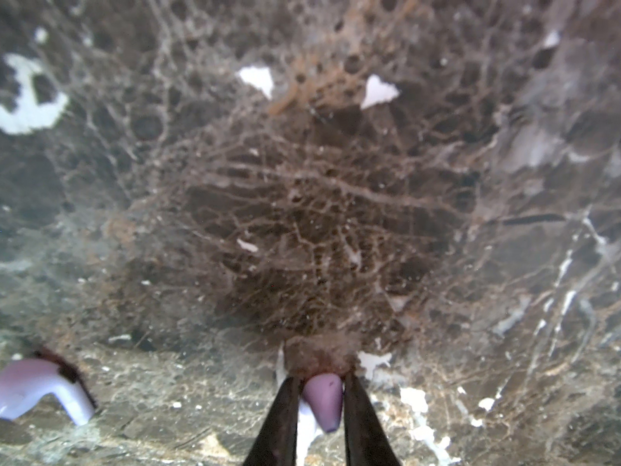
Measured from the camera, the lilac earbud at pixel <325, 397> is 9 cm away.
When the surface at <131, 435> and the surface at <506, 43> are compared by distance to the camera, the closer is the surface at <506, 43>.
Measured point to point, the lilac earbud at pixel <325, 397> and the surface at <101, 229> are 8 cm apart.
Looking through the camera, the surface at <101, 229> is about 8 cm away.
